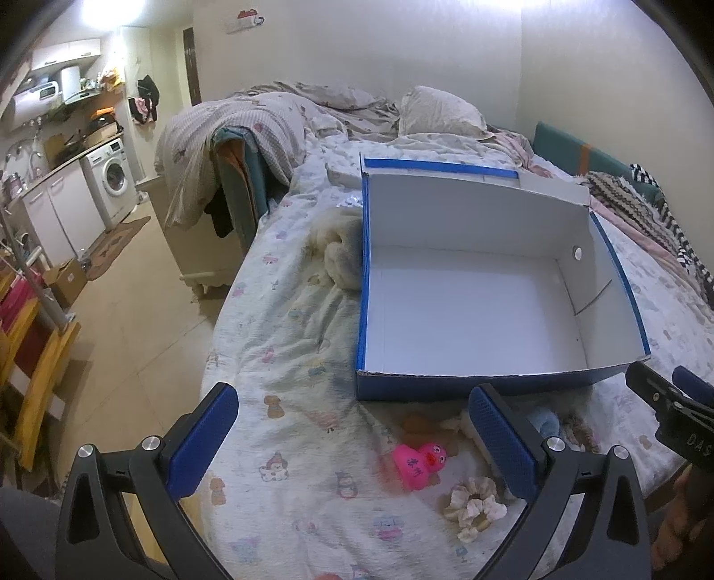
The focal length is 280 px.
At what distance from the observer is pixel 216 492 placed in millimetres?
183

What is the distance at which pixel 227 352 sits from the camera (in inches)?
12.72

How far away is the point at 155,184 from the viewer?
649mm

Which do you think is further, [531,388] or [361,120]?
[361,120]

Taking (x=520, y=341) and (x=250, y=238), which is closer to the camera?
(x=520, y=341)

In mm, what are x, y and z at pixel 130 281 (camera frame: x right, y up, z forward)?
(-1322, 131, 1226)

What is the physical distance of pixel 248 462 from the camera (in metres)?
0.216

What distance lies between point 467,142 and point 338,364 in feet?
3.592

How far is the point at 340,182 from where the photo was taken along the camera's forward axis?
2.081 feet

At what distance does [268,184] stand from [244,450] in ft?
1.810

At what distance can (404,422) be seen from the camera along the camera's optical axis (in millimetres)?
257

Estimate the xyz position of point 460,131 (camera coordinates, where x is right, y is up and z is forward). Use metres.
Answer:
(0.466, 0.755, 0.968)

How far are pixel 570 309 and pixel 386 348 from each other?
29.5 centimetres

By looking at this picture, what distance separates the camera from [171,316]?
1.027 m

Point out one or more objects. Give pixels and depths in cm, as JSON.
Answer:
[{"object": "cream scrunchie", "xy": [475, 507], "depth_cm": 18.4}, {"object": "pink duck toy", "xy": [420, 460], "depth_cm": 19.4}, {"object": "tiled floor", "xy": [130, 312], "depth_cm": 105.2}, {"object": "cream plush", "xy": [339, 254], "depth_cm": 36.2}]

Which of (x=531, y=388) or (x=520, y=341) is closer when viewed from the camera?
(x=531, y=388)

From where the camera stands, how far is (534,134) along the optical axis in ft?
3.813

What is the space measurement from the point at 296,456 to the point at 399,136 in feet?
4.018
